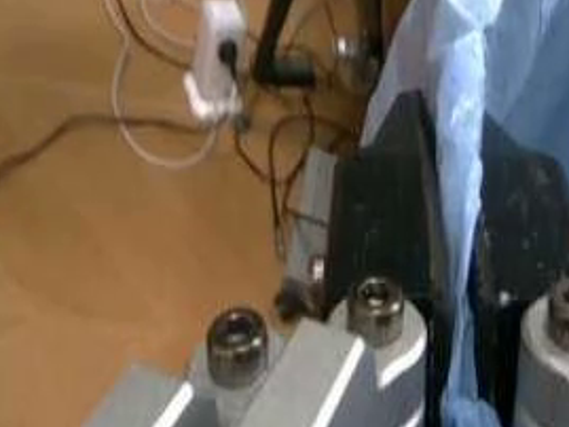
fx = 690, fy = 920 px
depth separation the point at (x=421, y=332) to the point at (x=98, y=146) (cm): 115
the point at (x=263, y=288) to the point at (x=49, y=136) straight line (cm): 42
camera depth of the point at (x=263, y=288) (cm): 114
depth of the point at (x=49, y=136) (cm): 122
the point at (x=138, y=248) distance from the point at (x=98, y=146) (cm): 18
the point at (x=138, y=248) camera distance (cm): 113
